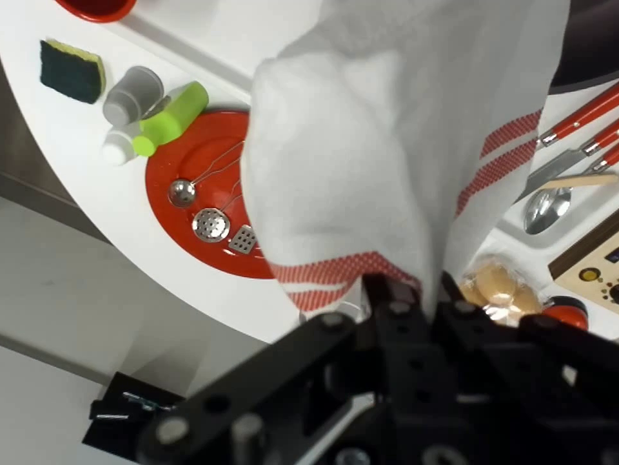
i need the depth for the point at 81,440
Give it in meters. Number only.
1.249
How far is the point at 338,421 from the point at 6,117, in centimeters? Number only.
172.4
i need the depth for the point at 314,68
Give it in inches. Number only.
5.7
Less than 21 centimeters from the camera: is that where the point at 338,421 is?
Yes.
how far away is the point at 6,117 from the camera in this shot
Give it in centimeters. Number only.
149.5
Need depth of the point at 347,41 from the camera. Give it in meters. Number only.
0.148
